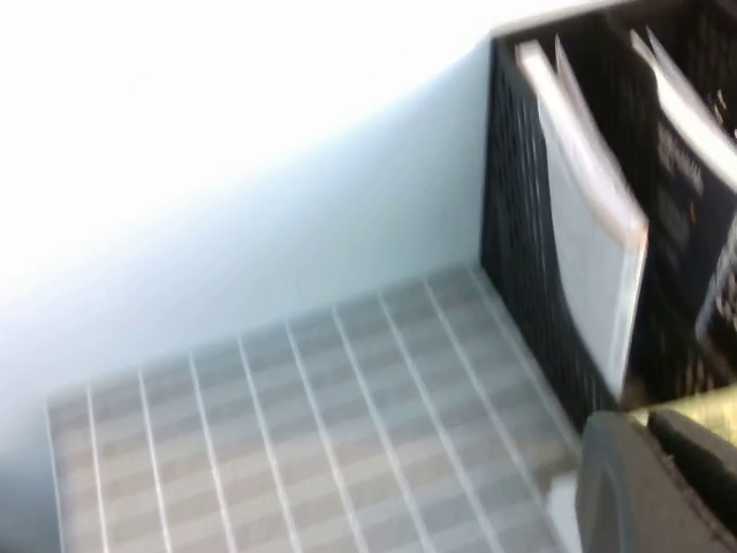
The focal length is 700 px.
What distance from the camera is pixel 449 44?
0.529 m

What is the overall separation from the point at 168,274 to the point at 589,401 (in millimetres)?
370

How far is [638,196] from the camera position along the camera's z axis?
0.558 metres

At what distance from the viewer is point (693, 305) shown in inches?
21.22

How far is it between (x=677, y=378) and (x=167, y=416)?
456mm

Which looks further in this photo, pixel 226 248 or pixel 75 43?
pixel 226 248

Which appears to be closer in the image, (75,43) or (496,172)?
(75,43)

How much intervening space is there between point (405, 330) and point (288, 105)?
0.277m

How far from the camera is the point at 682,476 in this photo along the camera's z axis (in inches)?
3.51

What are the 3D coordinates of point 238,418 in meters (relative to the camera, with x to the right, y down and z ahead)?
(-0.118, 0.119, 0.656)

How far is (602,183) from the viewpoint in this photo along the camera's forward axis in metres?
0.420

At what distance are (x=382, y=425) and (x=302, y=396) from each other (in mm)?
84

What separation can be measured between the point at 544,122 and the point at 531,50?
0.238ft

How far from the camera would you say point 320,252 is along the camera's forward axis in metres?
0.656

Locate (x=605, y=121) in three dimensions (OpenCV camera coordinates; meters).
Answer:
(0.192, -0.136, 0.561)

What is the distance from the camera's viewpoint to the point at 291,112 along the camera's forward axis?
527 mm

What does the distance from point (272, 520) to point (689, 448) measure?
0.537m

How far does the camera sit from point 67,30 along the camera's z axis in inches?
16.93

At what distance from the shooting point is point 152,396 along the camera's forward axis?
2.227ft

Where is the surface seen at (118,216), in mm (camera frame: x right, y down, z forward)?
(-192, -59, 548)
